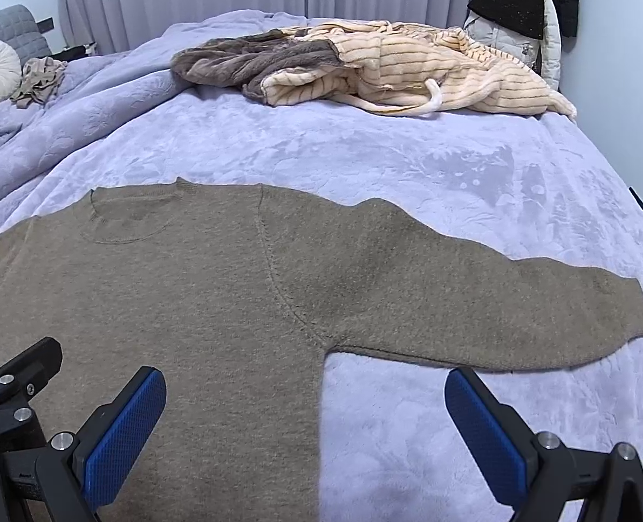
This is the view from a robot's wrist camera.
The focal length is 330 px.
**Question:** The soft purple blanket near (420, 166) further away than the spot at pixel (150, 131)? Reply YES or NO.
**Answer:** NO

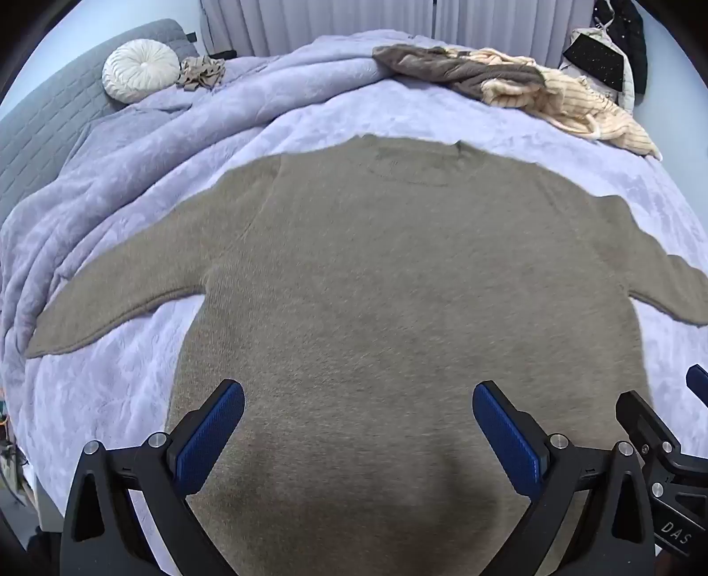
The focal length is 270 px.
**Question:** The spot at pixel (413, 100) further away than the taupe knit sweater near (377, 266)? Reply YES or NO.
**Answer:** YES

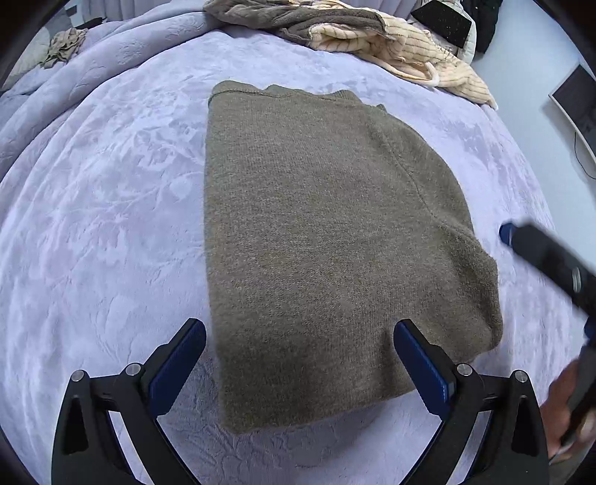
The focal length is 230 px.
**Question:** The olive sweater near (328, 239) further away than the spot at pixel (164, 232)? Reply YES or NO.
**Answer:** NO

